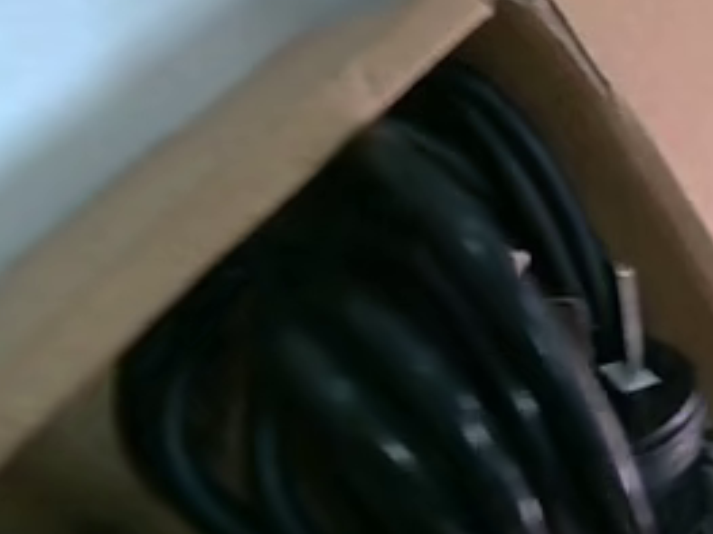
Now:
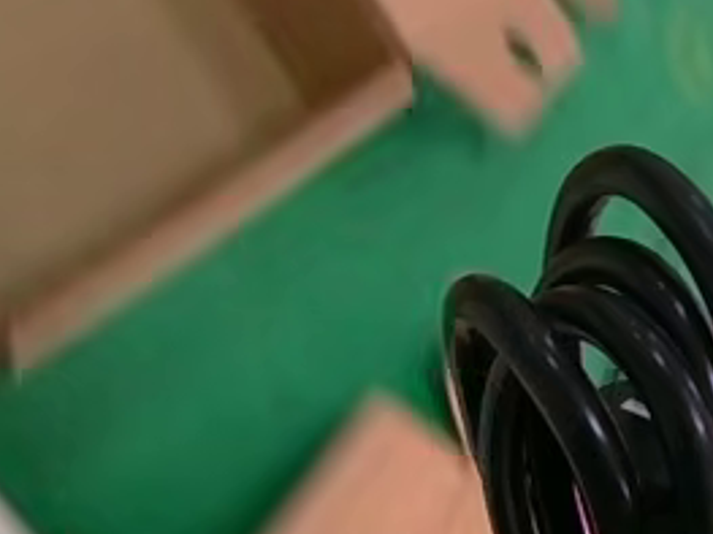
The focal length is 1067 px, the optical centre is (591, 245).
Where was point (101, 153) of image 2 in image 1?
out of view
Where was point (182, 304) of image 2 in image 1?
out of view
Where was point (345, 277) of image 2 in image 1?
out of view
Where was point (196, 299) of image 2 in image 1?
out of view
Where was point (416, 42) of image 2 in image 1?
out of view
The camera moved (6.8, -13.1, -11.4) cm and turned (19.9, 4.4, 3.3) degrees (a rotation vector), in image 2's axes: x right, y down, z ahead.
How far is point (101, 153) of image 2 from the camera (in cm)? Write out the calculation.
Match in image 1: out of view, so can't triangulate
Depth ~ 33.6 cm
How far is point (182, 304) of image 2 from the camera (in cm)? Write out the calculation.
Match in image 1: out of view, so can't triangulate
Depth ~ 34.7 cm
